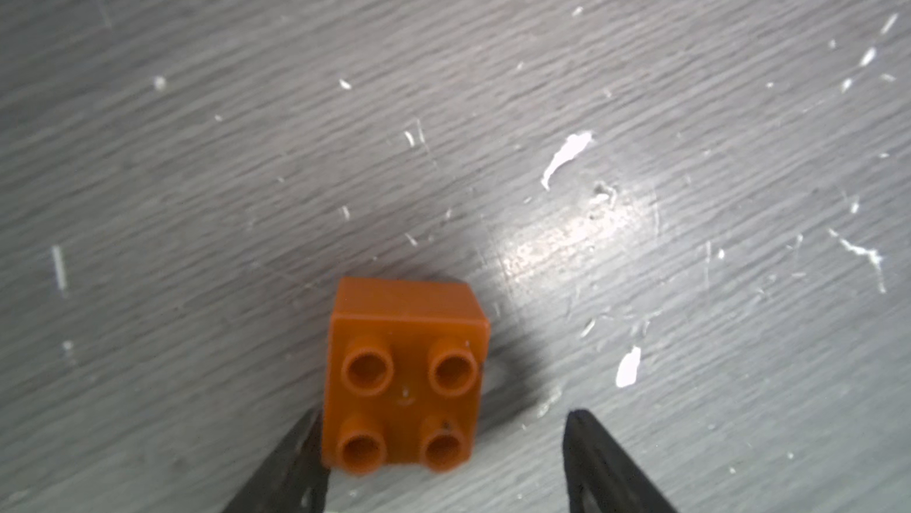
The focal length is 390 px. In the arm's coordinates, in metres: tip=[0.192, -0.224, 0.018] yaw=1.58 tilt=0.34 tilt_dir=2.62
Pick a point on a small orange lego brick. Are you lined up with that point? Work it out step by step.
Small orange lego brick: pixel (407, 374)
Where the gripper would land: (434, 416)
Error right in the picture ≈ -0.009 m
Error up in the picture ≈ 0.025 m
Picture right, in the arm's axes = (cos(yaw), sin(yaw)) = (cos(1.58), sin(1.58)) = (-0.009, 1.000)
Picture up, in the arm's axes = (-sin(yaw), cos(yaw)) = (-1.000, -0.009)
Move = error right × picture right + error up × picture up = -0.009 × (-0.009, 1.000) + 0.025 × (-1.000, -0.009) = (-0.025, -0.009) m
New position = tip + move = (0.192, -0.224) + (-0.025, -0.009) = (0.167, -0.233) m
Distance to move = √((-0.025)² + (-0.009)²) = 0.027 m
Lined up (within 0.02 m)? 0.027 ≥ 0.02, so no
